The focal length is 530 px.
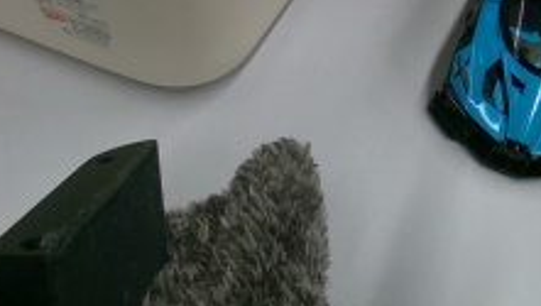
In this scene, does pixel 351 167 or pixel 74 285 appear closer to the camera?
pixel 74 285

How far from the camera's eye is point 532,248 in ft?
0.58

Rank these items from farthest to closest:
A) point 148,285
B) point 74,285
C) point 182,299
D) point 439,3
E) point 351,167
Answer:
point 439,3, point 351,167, point 182,299, point 148,285, point 74,285

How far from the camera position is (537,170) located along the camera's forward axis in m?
0.18

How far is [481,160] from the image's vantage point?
19.5cm

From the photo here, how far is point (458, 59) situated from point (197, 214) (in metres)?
0.11

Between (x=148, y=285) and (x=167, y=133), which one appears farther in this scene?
(x=167, y=133)

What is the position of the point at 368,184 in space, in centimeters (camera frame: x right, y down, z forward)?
(3.6, 1.1, 19.0)

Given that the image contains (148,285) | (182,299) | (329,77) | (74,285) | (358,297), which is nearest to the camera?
(74,285)

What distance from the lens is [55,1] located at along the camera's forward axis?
0.585 feet

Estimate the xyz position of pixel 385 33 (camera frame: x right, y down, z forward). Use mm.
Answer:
(51, -53, 228)

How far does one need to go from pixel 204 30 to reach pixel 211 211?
59 mm

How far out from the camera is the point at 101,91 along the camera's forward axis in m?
0.21

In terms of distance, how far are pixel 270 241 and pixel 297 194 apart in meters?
0.02

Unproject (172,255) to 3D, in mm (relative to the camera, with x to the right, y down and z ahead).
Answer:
(-28, 30, 160)

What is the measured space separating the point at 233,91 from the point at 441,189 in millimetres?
88

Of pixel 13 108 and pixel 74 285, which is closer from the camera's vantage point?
pixel 74 285

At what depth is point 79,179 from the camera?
0.08m

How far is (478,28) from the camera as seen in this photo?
0.652ft

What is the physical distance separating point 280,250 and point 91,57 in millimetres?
112

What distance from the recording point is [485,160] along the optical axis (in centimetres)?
18.9

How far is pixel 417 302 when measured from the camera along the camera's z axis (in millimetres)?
168

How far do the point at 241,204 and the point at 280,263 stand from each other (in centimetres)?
2.0
